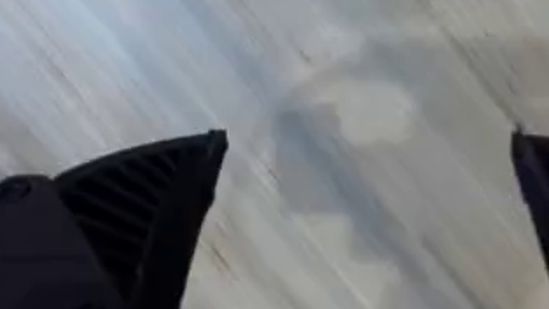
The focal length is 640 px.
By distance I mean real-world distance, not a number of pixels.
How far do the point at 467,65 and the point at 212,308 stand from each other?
226 millimetres

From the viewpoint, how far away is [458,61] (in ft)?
1.227

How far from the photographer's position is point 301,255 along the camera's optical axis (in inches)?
16.46

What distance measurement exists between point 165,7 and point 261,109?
0.283 ft

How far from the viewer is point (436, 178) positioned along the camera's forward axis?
39.1cm

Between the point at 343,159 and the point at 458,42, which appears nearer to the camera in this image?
the point at 458,42

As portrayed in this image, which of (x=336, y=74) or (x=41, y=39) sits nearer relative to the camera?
(x=336, y=74)

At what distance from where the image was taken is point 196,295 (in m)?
0.437

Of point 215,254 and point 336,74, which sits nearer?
point 336,74

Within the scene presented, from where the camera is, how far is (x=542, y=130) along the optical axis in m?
0.372

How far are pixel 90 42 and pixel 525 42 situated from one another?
0.269 meters

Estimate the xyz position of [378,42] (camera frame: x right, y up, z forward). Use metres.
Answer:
(0.063, 0.068, 0.381)

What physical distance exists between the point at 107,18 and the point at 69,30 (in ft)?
0.086

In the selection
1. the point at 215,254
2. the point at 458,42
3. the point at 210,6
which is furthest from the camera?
the point at 215,254

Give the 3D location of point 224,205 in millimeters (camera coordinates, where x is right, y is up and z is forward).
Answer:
(-30, -32, 421)

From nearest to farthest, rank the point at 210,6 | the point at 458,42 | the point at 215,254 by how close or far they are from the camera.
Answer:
the point at 458,42 < the point at 210,6 < the point at 215,254

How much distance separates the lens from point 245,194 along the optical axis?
1.367ft

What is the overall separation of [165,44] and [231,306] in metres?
0.174

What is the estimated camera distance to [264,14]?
0.391 metres

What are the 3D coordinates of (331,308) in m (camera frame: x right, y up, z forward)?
(0.037, -0.098, 0.422)

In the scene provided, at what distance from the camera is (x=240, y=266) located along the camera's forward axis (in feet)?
1.401

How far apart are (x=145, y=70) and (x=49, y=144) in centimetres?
8.0

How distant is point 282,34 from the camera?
0.391 metres
